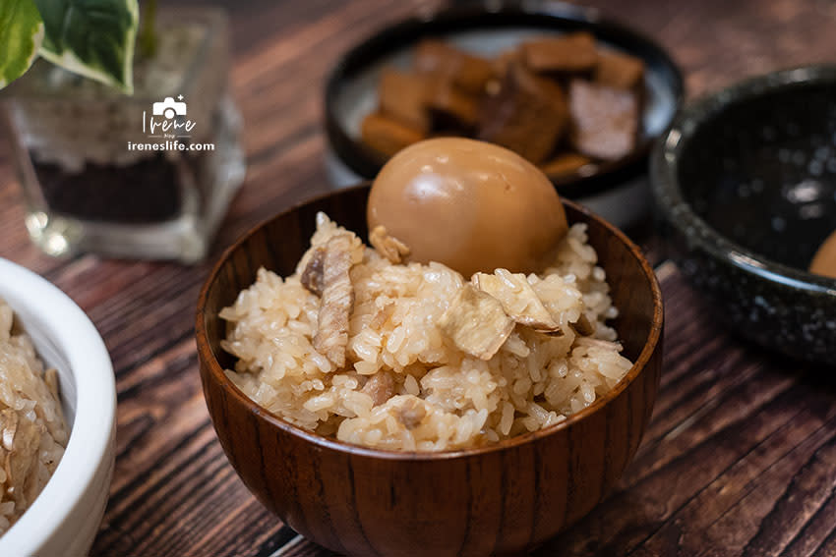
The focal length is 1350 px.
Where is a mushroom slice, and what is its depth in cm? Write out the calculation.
Location: (335, 300)
Edge pixels: (331, 362), (339, 234)
Size in the image = √((339 - 331)² + (362 - 234)²) = 128 px
Real size ≈ 3.3 cm
Depth = focal length · real size / size in the image = 1350 · 3.3 / 128 = 34.8 cm
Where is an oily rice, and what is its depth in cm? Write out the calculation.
Location: (424, 358)
Edge pixels: (229, 352), (619, 352)
Size in the image = 619 - 229 = 390 px
Real size ≈ 9.8 cm
Depth = focal length · real size / size in the image = 1350 · 9.8 / 390 = 33.9 cm
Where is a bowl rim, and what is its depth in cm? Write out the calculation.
Location: (450, 454)
Edge pixels: (203, 367), (659, 348)
Size in the image = √((659 - 203)² + (367 - 348)²) = 456 px
Real size ≈ 11.0 cm
Depth = focal length · real size / size in the image = 1350 · 11.0 / 456 = 32.6 cm
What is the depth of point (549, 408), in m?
0.343
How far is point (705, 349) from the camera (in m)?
0.430
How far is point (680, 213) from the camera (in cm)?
40.6
